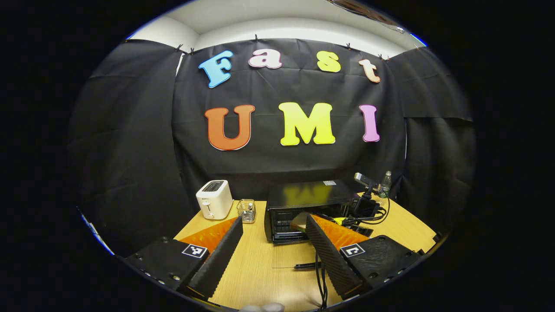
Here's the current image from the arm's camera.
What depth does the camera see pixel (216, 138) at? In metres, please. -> approx. 0.726 metres
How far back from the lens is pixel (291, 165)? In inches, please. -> approx. 29.6 inches
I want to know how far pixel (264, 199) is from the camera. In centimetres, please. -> approx. 78.0 centimetres
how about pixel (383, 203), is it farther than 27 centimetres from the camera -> yes
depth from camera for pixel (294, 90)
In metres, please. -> approx. 0.726 metres
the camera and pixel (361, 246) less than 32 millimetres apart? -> no
